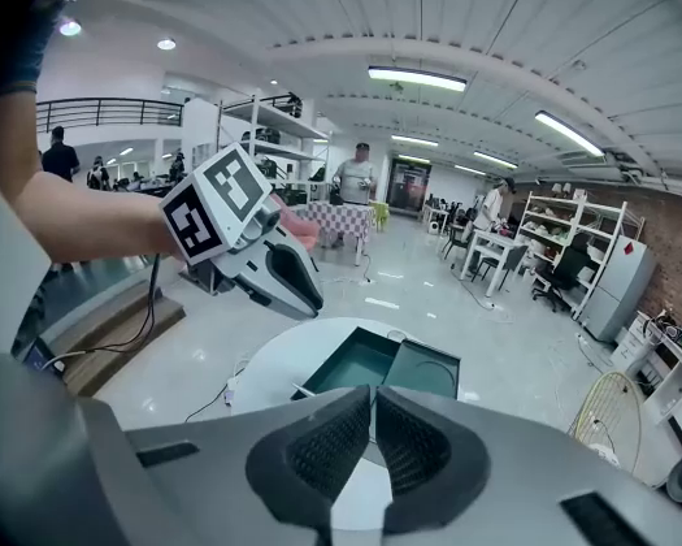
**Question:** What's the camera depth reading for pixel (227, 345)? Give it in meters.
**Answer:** The depth is 1.41 m.

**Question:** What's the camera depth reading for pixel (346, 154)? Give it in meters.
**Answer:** The depth is 5.76 m.

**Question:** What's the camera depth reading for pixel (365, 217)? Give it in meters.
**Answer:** The depth is 2.62 m.

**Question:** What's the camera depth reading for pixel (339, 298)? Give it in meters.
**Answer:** The depth is 2.13 m.

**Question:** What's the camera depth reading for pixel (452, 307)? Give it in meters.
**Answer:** The depth is 2.10 m.

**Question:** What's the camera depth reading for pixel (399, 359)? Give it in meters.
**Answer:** The depth is 0.38 m.

